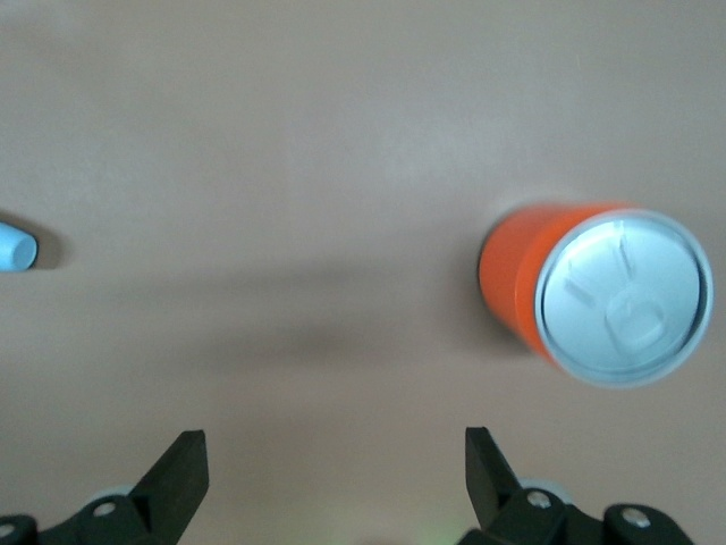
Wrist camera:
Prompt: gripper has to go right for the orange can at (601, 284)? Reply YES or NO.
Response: YES.

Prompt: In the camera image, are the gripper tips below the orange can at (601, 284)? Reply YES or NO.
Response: YES.

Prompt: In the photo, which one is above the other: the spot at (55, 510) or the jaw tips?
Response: The jaw tips.

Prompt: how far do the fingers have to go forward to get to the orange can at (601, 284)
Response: 9.8 in.

